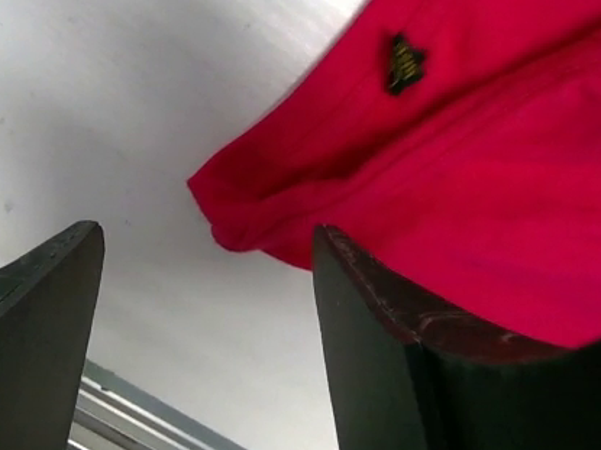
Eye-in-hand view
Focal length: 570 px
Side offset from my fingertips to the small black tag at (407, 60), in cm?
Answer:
6.0 cm right
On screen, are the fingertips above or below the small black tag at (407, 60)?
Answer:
below
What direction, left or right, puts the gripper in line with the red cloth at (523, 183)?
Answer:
right
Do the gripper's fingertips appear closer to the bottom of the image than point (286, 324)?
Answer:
no
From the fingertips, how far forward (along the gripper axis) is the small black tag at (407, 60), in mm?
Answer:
54 mm
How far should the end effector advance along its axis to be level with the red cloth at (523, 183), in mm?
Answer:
33 mm
